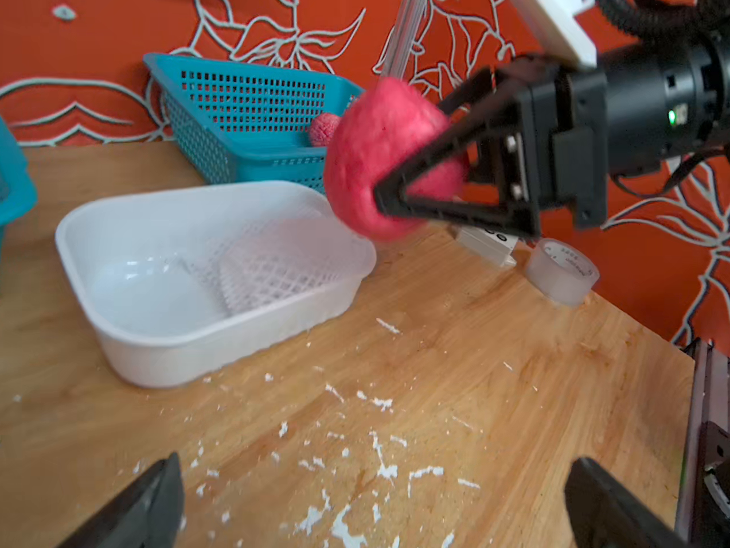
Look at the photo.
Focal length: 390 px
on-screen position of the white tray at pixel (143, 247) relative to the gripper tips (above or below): Above.
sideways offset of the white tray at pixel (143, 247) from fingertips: Left by 8 inches.
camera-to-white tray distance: 14 inches.
